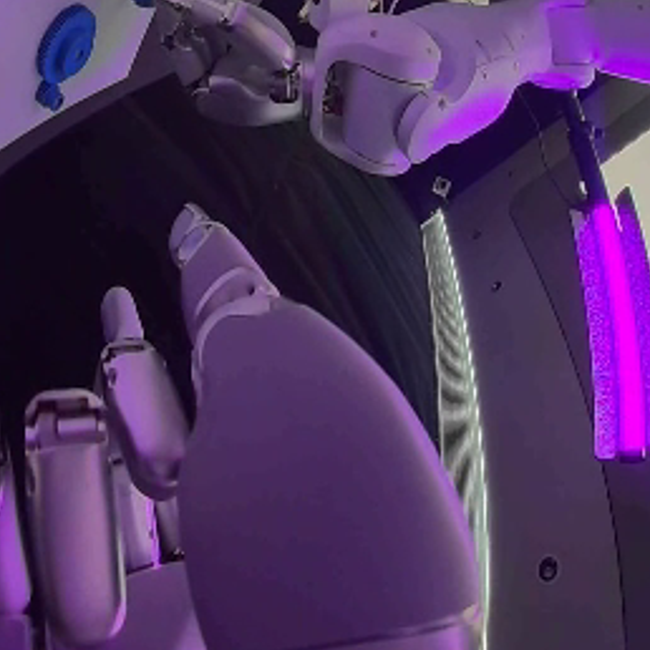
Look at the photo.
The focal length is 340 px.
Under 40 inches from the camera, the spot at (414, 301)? no
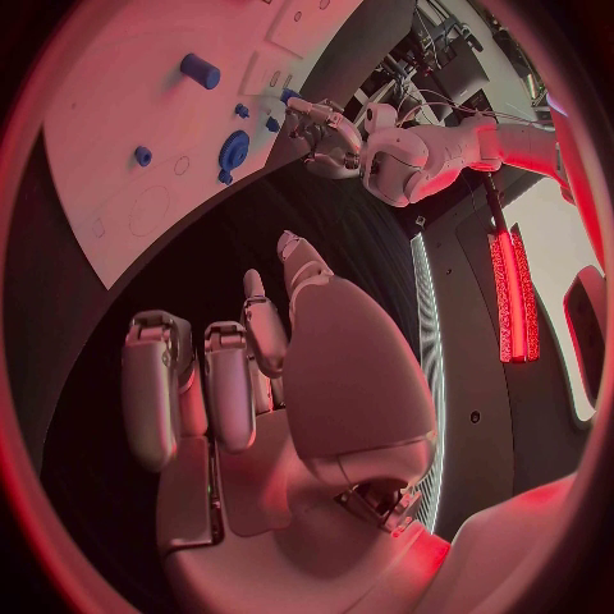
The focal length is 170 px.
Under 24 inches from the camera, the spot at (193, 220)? yes
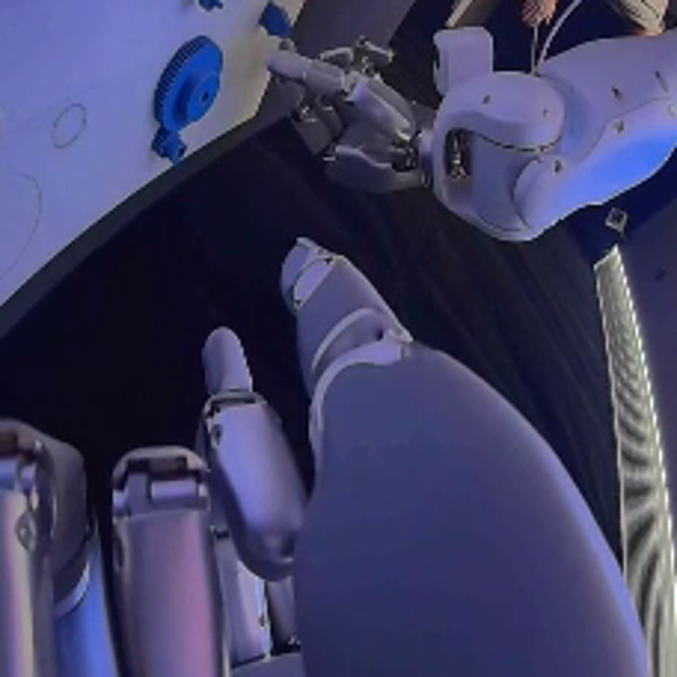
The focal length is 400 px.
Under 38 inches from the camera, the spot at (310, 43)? yes
